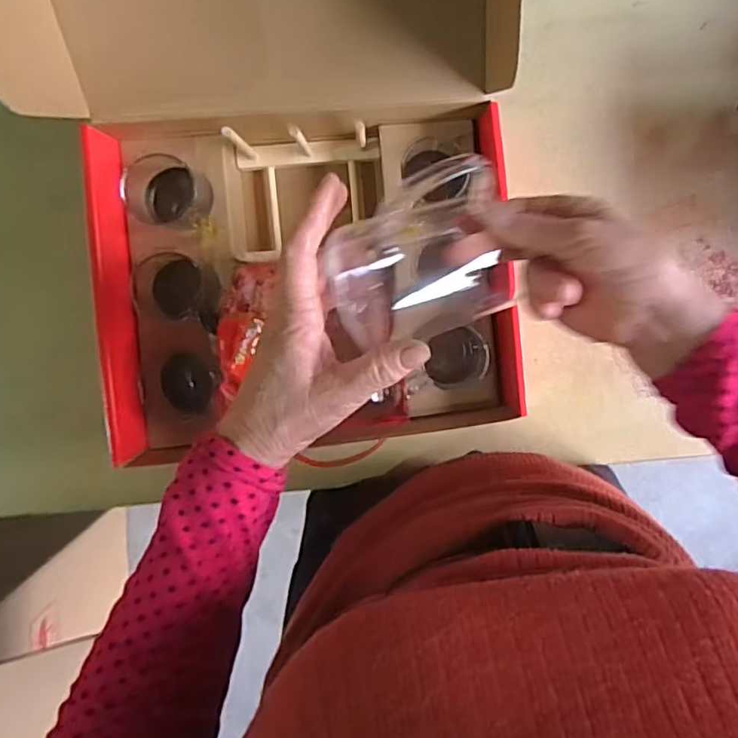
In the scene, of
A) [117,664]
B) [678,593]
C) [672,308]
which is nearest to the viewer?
[678,593]

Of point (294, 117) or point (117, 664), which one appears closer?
point (117, 664)

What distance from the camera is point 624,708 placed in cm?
21.7

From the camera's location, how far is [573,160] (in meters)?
0.578

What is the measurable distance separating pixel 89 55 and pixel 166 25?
0.061 m

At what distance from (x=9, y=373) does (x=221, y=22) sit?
0.425 m

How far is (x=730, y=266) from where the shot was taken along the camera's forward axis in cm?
58.2

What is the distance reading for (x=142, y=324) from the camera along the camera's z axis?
55.0cm

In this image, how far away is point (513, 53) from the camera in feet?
1.154

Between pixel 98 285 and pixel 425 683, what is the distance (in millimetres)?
401

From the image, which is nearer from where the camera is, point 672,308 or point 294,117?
point 672,308

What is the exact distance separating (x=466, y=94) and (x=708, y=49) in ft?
0.999

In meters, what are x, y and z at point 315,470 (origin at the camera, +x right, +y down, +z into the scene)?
(-0.043, 0.088, 0.581)

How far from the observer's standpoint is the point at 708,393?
29.3cm

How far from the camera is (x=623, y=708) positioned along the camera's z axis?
0.713 feet

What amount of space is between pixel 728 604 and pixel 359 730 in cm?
16.1

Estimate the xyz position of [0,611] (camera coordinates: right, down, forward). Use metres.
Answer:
(-0.485, 0.315, 0.950)

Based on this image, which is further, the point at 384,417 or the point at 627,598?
the point at 384,417

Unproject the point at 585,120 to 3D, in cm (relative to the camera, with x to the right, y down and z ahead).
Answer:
(23.3, -26.8, 56.8)

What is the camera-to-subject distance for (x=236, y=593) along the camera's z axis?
36.2 centimetres

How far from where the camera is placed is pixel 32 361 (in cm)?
68.4

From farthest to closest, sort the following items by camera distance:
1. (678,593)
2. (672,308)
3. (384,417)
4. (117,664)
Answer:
(384,417)
(117,664)
(672,308)
(678,593)

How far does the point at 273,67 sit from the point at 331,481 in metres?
0.373
